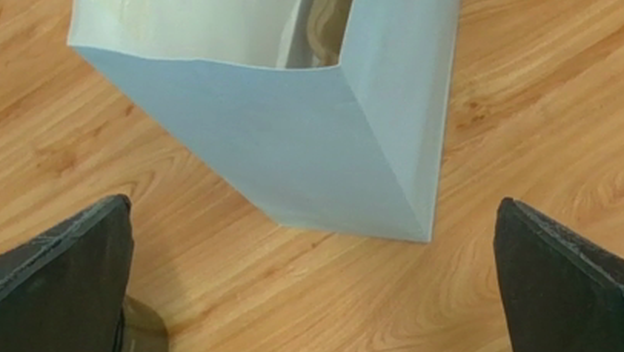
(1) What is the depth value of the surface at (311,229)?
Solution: ~0.486 metres
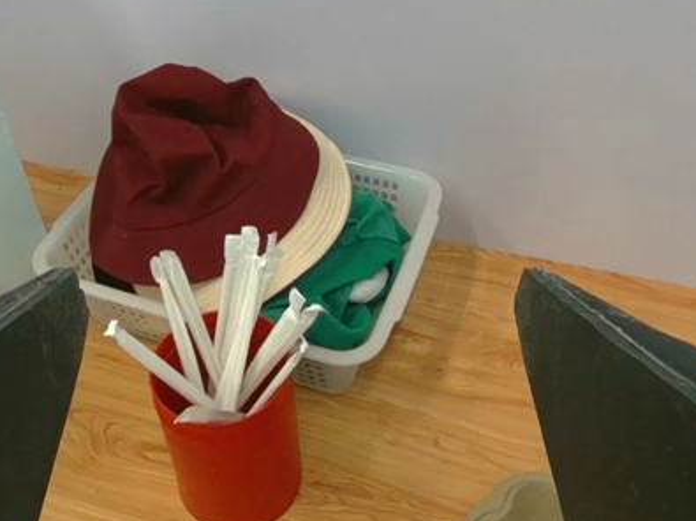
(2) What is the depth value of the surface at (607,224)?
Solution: ~0.797 metres
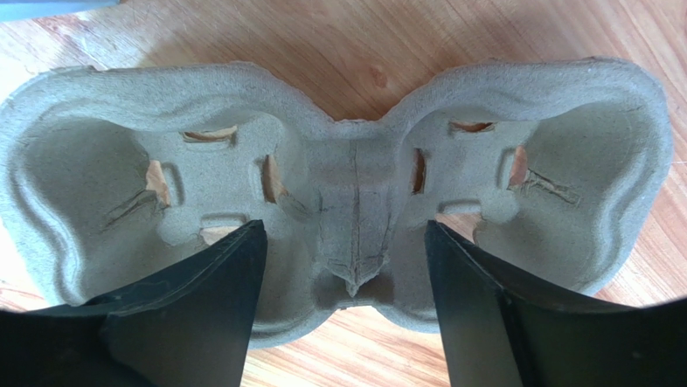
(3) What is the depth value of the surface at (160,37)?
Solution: ~0.132 metres
